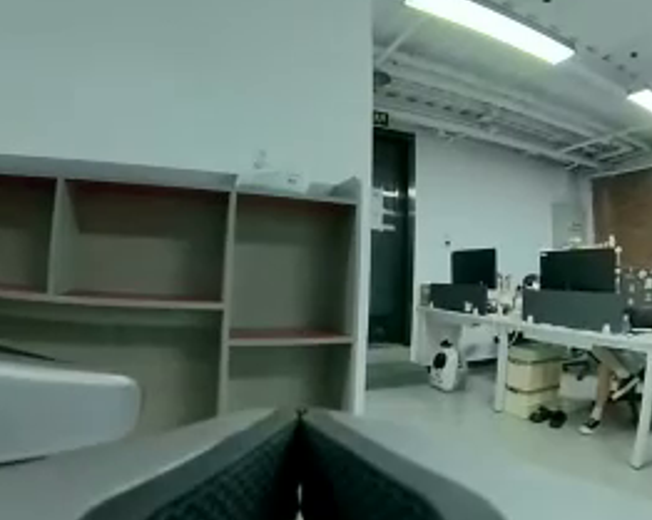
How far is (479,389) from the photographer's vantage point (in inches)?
134.43

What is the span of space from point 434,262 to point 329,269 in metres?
3.41

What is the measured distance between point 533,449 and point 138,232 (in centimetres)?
259.3

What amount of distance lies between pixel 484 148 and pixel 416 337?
7.860 ft

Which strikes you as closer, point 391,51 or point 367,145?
point 367,145

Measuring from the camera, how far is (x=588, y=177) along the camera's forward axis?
184.69 inches

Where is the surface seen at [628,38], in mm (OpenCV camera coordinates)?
(2353, -1646, 2156)

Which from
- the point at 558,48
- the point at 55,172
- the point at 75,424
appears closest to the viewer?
the point at 75,424

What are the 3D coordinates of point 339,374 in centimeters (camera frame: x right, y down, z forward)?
(3.0, 24.7, 79.2)

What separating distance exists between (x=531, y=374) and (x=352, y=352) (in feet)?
8.38

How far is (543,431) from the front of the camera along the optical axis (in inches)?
94.08

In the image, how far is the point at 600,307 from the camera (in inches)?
82.21

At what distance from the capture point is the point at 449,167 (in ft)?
13.50

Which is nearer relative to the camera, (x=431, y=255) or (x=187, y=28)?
(x=187, y=28)

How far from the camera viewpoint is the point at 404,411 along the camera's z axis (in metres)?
2.90

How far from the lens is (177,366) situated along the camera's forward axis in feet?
2.43

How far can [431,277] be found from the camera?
13.254 ft

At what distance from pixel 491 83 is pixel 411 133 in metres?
1.20

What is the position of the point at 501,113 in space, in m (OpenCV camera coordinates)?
(1.919, -1.565, 3.684)

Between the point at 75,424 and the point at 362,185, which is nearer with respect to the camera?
the point at 75,424

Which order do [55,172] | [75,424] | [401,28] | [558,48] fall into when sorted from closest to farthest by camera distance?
[75,424] < [55,172] < [558,48] < [401,28]

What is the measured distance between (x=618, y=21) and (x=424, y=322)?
10.449 feet

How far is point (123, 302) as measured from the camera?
0.59 metres
